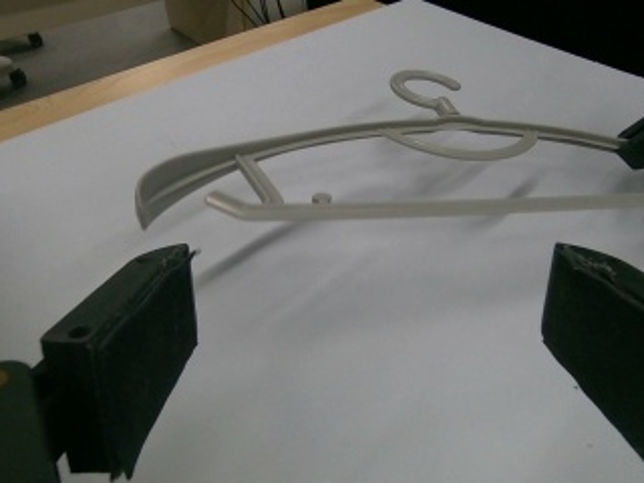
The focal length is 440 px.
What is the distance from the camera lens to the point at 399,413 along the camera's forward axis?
0.713 feet

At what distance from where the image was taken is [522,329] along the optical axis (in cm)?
25.2

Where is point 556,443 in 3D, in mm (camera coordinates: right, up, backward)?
(113, -98, -208)

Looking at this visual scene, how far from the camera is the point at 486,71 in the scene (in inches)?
18.50

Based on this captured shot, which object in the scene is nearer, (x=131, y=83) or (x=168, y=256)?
(x=168, y=256)

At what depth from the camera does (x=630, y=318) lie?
72 millimetres

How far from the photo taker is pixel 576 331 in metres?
0.085

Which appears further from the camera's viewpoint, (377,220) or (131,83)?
(131,83)

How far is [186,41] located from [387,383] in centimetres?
194.8

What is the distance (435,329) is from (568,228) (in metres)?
0.139

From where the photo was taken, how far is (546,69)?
0.477m

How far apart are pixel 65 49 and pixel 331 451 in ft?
6.834

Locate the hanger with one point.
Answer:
[421,170]

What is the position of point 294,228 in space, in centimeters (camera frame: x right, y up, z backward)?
(-1.9, 0.9, -30.4)

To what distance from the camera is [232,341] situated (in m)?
0.243

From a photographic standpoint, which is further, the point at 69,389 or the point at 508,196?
the point at 508,196

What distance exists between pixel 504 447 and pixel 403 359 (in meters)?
0.063

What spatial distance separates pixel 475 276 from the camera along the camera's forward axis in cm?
27.8
